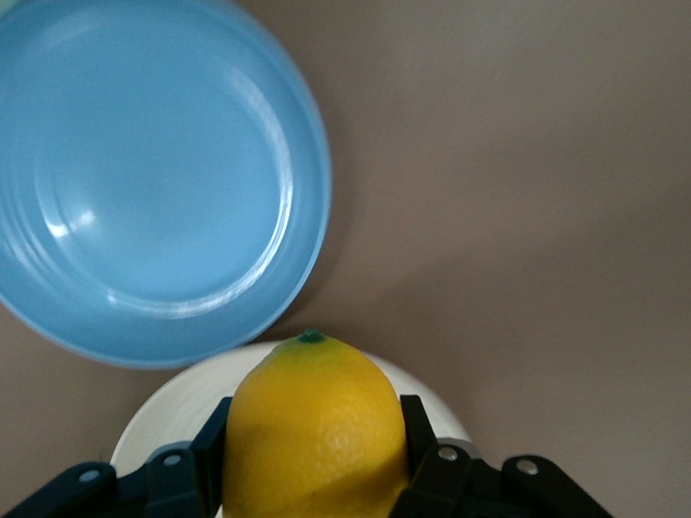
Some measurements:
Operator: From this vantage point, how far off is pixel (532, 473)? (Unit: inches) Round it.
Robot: About 4 inches.
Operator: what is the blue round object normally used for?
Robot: serving food
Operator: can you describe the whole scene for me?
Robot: a black gripper is holding a yellow lemon with a green tip at the bottom of the view, above a white round dish. a shiny blue plate sits at the upper left. the surface underneath is plain and brownish, with some soft shadows on it.
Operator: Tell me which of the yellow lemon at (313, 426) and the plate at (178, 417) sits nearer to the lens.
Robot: The yellow lemon.
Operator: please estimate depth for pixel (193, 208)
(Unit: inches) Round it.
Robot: About 9 inches.
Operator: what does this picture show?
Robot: it shows a black gripper with a lemon between its fingers, with a blue plate and a white round dish on a brownish surface.
